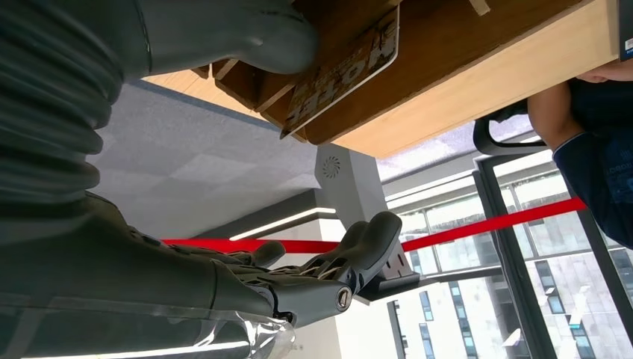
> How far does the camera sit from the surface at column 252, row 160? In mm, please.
2659 mm.
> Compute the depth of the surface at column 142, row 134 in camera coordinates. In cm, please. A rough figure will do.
201 cm.
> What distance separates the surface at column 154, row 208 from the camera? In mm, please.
3489 mm.
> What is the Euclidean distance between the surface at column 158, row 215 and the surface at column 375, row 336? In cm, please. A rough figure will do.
301 cm.
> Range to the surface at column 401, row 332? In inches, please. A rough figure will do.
180 in.
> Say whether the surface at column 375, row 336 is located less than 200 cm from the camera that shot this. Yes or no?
No.
